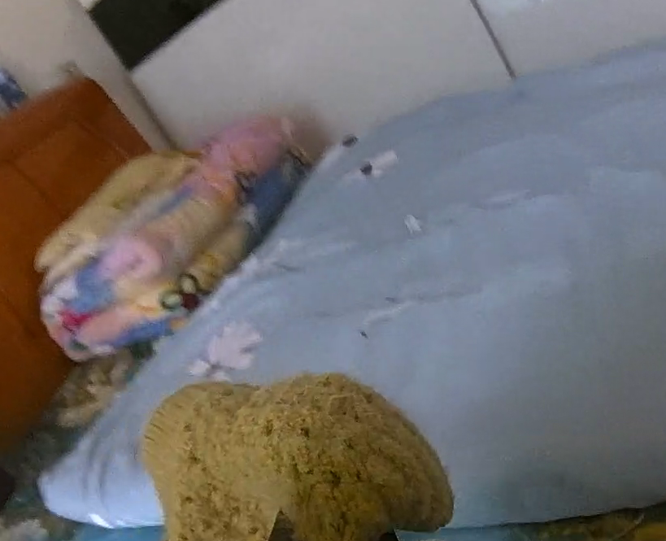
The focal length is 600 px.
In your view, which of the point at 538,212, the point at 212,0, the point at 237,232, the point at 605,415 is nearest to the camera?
the point at 605,415

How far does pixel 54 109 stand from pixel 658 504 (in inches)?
64.00

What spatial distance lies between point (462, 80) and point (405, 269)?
102.7cm

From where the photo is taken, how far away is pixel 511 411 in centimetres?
37.5

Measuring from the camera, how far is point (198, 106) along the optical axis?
1.853 m

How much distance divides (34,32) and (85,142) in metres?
0.507

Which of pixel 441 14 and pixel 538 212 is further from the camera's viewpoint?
pixel 441 14

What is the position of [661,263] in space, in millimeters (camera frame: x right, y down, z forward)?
(248, -14, 416)

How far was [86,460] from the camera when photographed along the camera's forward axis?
2.106 ft

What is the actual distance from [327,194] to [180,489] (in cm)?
102.9

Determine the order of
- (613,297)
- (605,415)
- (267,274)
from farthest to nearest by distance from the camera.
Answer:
1. (267,274)
2. (613,297)
3. (605,415)

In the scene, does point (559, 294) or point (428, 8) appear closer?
point (559, 294)

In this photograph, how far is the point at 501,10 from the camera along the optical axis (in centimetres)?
138.5

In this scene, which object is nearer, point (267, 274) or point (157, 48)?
point (267, 274)

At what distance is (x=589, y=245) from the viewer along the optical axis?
499mm

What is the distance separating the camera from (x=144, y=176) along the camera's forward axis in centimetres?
126.4

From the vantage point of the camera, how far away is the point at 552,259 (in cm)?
51.2

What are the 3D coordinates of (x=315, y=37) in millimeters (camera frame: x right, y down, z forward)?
(-45, -647, 1595)

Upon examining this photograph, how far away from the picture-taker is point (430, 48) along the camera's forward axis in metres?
1.498

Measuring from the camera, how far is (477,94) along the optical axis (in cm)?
117.7

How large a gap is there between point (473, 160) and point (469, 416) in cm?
53.1

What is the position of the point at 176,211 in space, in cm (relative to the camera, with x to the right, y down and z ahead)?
(-28.7, -11.6, 110.6)

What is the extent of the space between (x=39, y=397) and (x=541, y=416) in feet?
3.723
